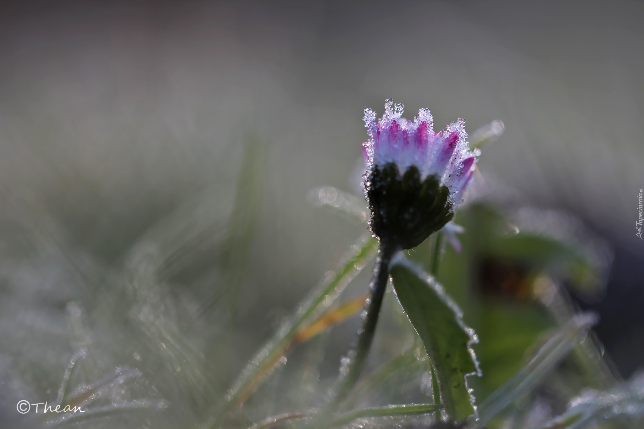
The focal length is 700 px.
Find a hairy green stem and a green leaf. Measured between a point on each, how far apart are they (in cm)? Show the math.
Hairy green stem: pixel (368, 323), depth: about 6.4 cm
Green leaf: pixel (438, 334), depth: about 6.4 cm
Gap in the image plane: about 0.7 cm
Depth gap = 6.4 - 6.4 = 0.0 cm
Distance = sqrt(gap in the image plane^2 + depth gap^2) = sqrt(0.7^2 + 0.0^2) = 0.7 cm
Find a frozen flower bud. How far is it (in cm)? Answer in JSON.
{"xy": [414, 173], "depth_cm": 6.5}
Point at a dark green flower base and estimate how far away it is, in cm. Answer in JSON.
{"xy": [406, 205], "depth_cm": 6.5}
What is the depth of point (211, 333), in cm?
9.6
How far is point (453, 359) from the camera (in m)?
0.064
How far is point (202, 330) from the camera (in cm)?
9.6
